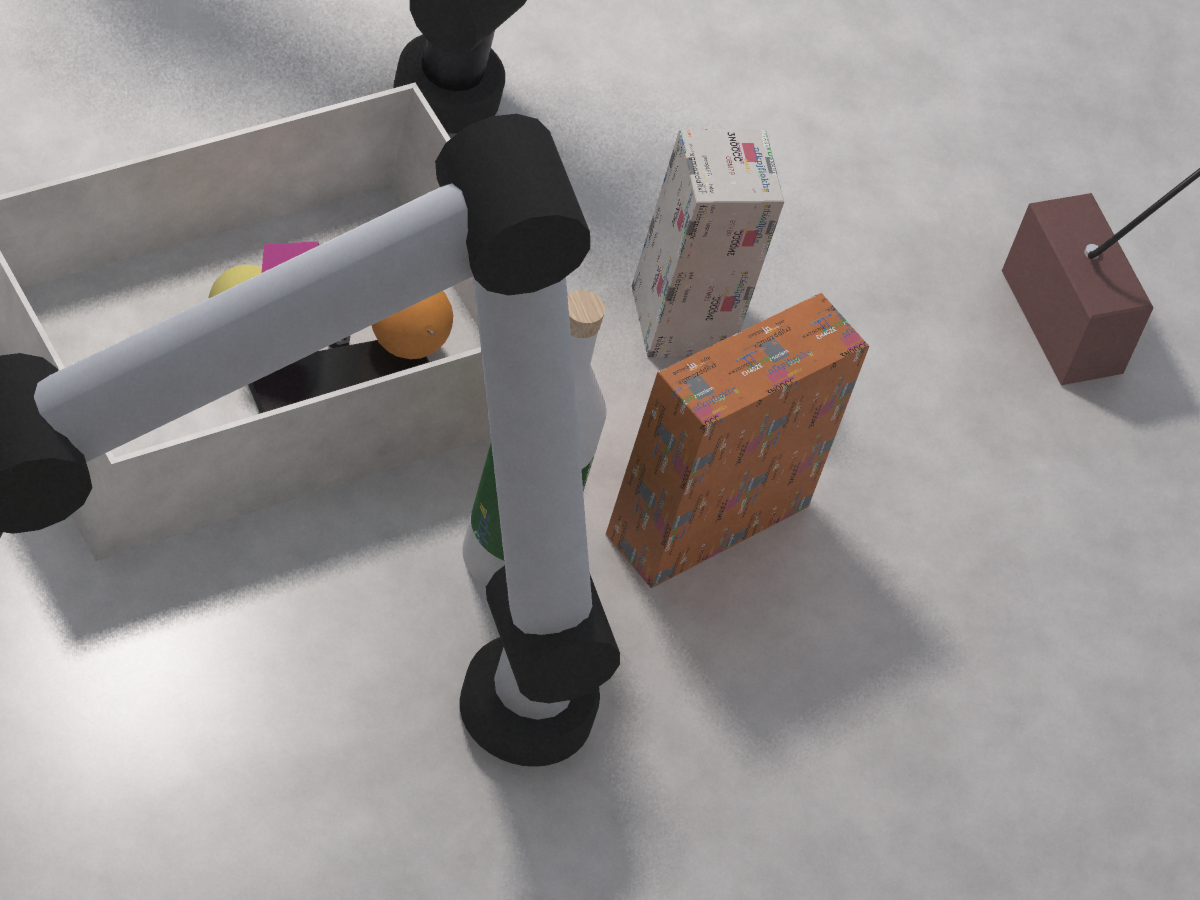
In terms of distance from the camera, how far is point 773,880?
3121mm

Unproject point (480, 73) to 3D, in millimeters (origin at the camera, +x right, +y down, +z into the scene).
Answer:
(-97, -307, 3485)

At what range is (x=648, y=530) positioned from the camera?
3229 mm

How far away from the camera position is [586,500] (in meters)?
3.301

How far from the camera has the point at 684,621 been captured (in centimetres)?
324.9

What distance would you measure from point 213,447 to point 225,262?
0.279m

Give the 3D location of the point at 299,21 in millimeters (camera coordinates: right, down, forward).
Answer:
(-249, -355, 3549)

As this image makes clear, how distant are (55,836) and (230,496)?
0.314 metres

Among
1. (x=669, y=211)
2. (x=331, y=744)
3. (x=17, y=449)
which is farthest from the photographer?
(x=669, y=211)

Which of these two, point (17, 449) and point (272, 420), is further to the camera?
point (272, 420)

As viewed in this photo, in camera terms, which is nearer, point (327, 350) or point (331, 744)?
point (331, 744)

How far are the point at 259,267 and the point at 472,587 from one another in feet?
1.005

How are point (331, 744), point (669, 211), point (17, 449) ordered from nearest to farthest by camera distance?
point (17, 449) < point (331, 744) < point (669, 211)

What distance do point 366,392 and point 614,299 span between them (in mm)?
321

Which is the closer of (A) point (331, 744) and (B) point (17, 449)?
(B) point (17, 449)

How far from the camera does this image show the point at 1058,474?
11.177ft

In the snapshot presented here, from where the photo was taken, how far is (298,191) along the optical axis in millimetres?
3399

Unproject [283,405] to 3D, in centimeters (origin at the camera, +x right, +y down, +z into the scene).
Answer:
(-24.3, -3.4, 328.8)

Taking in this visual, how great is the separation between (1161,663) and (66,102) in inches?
38.65

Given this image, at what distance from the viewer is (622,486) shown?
3234 millimetres

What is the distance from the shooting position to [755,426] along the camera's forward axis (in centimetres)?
315.8

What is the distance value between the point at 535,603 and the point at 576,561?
50mm

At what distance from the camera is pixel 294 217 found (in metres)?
3.415
